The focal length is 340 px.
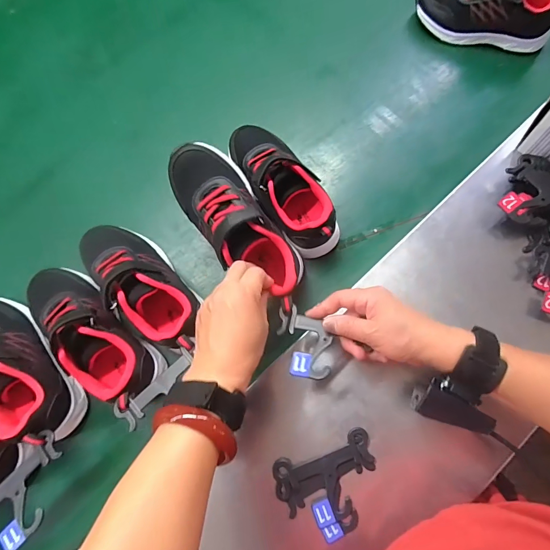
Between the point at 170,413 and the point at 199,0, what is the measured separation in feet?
2.117

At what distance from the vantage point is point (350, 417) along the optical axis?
14.27 inches

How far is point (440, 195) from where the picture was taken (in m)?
0.426

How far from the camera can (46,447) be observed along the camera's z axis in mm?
357

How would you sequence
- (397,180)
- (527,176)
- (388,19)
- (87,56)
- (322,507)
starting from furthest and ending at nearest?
(87,56) → (388,19) → (397,180) → (527,176) → (322,507)

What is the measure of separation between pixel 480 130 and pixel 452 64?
123 millimetres

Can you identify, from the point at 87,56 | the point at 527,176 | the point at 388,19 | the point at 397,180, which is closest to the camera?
the point at 527,176

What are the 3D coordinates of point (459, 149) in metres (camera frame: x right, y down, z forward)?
(0.255, -0.170, 0.455)

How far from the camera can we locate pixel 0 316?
0.433 meters

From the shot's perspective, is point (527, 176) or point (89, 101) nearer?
point (527, 176)

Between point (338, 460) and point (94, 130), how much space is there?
23.26 inches

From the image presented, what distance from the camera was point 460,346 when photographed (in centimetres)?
28.8

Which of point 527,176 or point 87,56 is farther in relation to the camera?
point 87,56

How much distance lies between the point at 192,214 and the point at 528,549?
0.393m

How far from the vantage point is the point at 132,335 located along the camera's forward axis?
403 millimetres

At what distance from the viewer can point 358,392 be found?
36.7 cm

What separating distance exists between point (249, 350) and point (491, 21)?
0.571 metres

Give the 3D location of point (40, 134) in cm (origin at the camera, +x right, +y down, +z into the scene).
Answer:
(-35.8, -21.6, 58.2)

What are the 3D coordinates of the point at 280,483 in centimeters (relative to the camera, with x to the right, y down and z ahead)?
(0.8, 21.6, 34.9)

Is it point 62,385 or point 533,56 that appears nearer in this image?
point 62,385

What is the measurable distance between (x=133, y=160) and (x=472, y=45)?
55.5 centimetres

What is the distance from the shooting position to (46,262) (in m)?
0.599

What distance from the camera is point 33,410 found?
367mm
